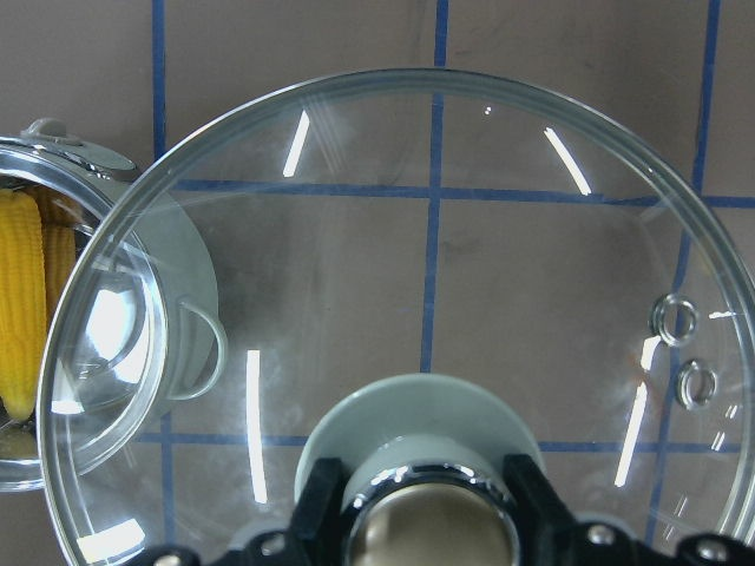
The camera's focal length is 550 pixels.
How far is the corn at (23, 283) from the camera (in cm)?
42.8
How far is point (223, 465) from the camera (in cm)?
46.9
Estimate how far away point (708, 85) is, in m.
0.48
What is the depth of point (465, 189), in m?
0.49
